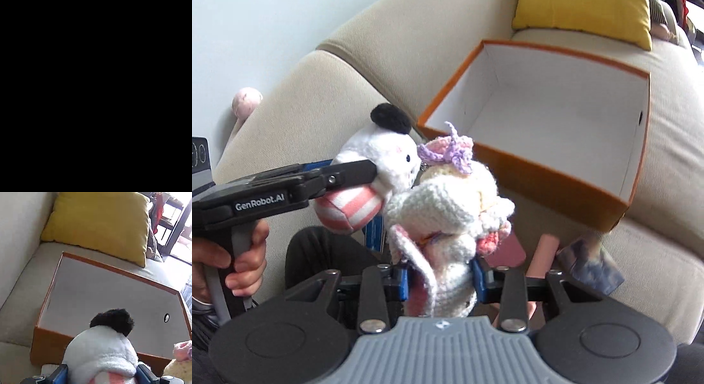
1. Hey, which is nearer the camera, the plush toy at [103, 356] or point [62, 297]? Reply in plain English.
Comparing the plush toy at [103, 356] and point [62, 297], the smaller distance from the camera belongs to the plush toy at [103, 356].
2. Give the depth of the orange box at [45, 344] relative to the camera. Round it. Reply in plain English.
The orange box at [45, 344] sits 0.27 meters from the camera.
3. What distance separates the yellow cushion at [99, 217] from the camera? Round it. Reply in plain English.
The camera's distance to the yellow cushion at [99, 217] comes out to 0.75 meters.
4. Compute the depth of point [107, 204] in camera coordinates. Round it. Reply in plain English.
The photo places point [107, 204] at a depth of 0.76 meters.
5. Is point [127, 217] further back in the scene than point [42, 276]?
Yep.
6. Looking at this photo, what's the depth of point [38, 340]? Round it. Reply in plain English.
Seen from the camera, point [38, 340] lies at a depth of 0.26 meters.
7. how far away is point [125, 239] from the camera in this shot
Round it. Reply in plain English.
Point [125, 239] lies at roughly 0.75 meters from the camera.
